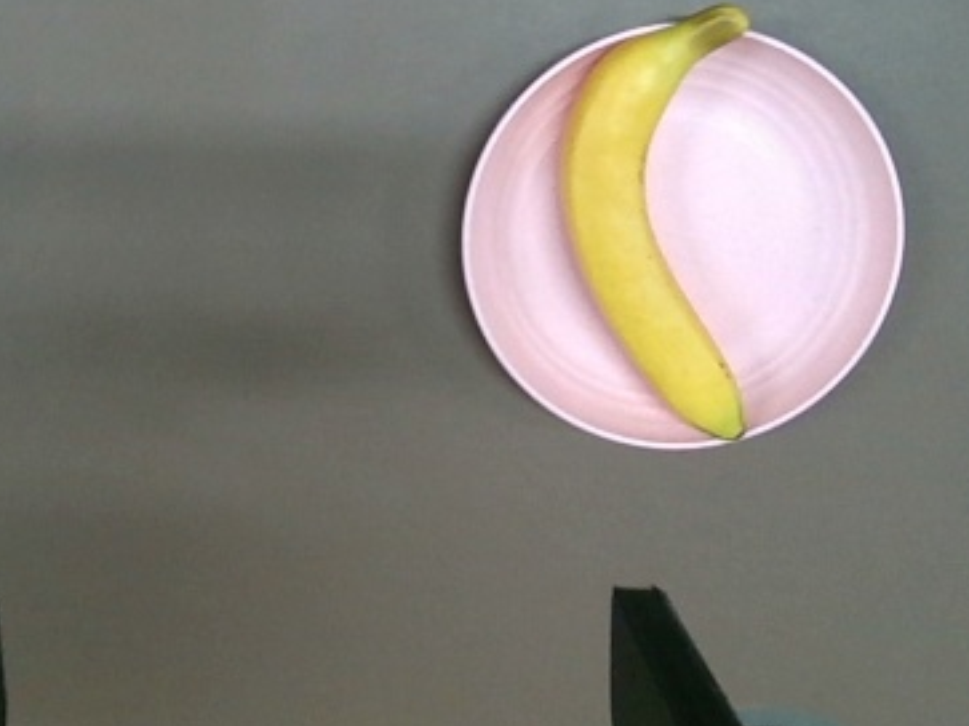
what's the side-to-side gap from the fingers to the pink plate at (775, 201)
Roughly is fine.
Right: 8 inches.
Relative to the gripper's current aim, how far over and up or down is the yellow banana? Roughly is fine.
Right: 5 inches; up: 4 inches.
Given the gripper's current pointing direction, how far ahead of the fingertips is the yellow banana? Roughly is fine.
12 inches.
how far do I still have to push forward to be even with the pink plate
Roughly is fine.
13 inches.
